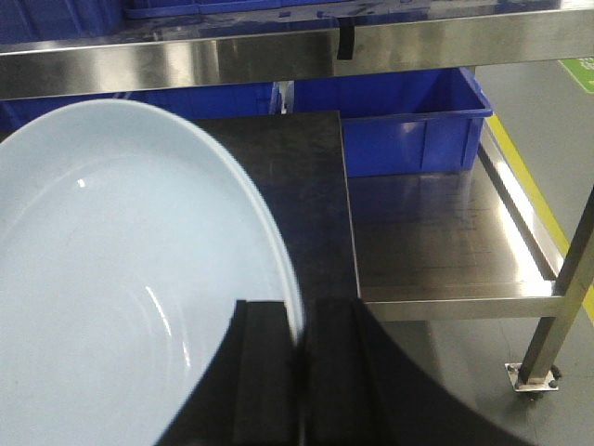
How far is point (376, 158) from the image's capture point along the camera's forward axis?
112.7 cm

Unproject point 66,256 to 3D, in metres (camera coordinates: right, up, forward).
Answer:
(-0.097, -0.020, 0.199)

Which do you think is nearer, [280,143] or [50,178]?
[50,178]

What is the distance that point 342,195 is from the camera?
454 mm

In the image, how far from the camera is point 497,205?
1.036 metres

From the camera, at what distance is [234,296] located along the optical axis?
15.7 cm

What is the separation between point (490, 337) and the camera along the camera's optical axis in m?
1.180

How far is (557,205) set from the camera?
1.528 meters

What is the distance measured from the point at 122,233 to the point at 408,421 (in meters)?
0.149

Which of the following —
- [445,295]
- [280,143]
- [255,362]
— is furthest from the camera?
[445,295]

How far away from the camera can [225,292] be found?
0.162m

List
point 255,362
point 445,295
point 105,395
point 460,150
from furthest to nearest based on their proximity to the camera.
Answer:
point 460,150 > point 445,295 > point 105,395 > point 255,362

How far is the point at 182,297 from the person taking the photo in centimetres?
17.4

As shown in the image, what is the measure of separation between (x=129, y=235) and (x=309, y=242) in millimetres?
229

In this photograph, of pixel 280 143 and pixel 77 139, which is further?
pixel 280 143

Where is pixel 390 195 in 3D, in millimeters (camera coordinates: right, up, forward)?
(217, 30, 1104)

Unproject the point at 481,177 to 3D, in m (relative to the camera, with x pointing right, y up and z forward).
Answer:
(0.435, 0.072, 1.122)

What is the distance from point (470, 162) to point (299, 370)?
1.128 metres

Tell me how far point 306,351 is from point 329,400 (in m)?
0.018

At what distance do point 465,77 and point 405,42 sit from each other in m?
0.682

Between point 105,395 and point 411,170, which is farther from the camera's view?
point 411,170

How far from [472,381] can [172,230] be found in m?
1.094

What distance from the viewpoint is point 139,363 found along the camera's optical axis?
177mm
